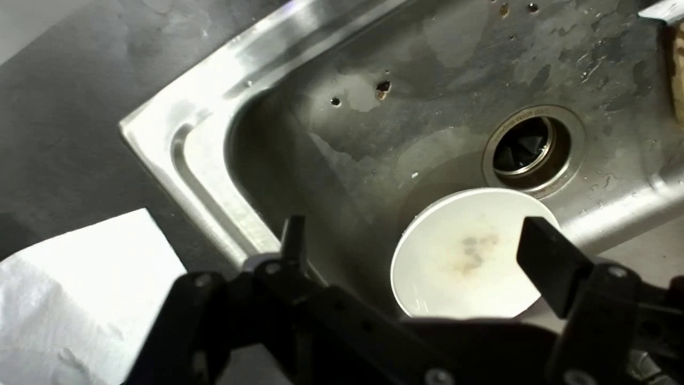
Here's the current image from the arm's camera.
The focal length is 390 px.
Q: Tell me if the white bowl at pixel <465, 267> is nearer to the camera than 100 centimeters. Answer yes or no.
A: yes
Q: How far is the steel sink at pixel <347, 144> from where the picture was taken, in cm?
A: The steel sink at pixel <347, 144> sits about 40 centimeters away.
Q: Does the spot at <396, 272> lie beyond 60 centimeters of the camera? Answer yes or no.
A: no
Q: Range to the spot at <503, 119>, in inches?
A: Close to 16 inches.
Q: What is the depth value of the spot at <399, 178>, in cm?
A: It's roughly 43 centimeters from the lens.
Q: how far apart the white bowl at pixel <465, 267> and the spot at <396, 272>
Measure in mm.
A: Close to 100 millimeters.
